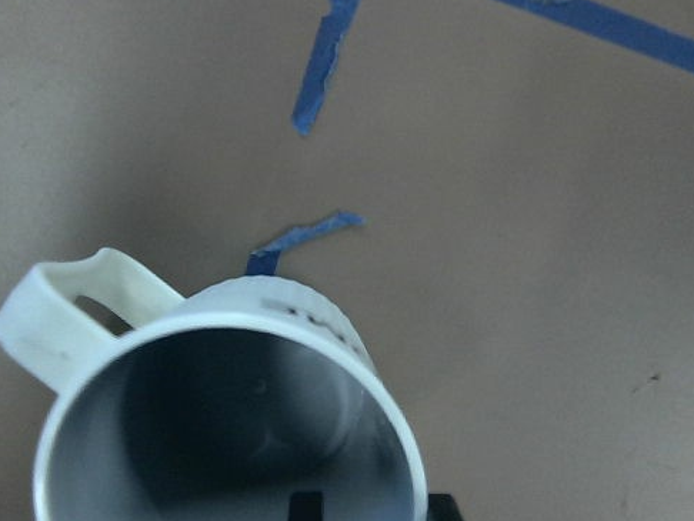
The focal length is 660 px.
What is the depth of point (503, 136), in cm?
23.1
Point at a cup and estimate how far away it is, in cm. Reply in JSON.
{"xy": [240, 397], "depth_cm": 23.4}
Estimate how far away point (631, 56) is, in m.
0.227
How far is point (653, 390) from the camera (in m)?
0.255
